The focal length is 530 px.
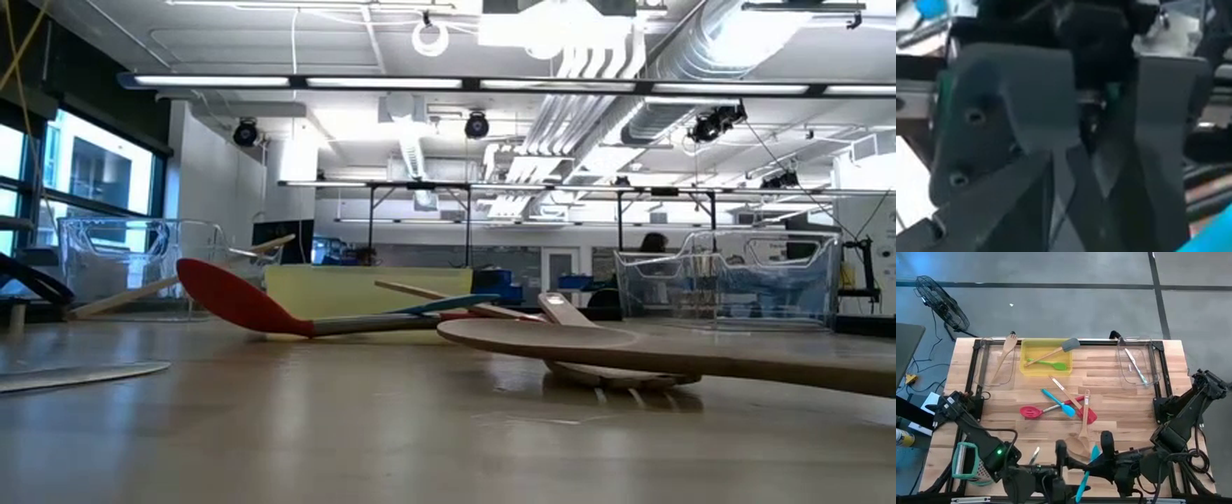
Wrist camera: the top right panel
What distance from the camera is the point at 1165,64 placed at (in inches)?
6.01

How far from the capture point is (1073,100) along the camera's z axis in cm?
13.5

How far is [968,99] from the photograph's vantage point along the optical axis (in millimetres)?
134

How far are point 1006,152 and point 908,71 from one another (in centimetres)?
3.5

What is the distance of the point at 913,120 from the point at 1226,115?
108 mm

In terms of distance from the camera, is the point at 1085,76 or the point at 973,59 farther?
the point at 1085,76

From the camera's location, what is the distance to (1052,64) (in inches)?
5.30

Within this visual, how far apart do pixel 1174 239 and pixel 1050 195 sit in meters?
0.042

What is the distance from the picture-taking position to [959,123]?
13.8 cm

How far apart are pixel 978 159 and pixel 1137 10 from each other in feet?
0.215

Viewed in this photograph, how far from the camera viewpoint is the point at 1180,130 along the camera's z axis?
0.146 meters

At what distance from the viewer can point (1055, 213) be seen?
0.410 ft

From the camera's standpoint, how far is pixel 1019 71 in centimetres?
13.2

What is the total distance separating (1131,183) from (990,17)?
62mm

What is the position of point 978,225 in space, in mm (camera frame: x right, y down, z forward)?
(-12, 14, 78)

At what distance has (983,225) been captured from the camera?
7.7cm

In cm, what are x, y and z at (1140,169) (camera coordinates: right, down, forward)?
(2.0, 1.1, 13.8)

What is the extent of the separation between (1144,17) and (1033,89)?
0.052 metres

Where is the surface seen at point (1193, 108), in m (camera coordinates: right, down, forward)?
(0.039, -0.005, 0.157)
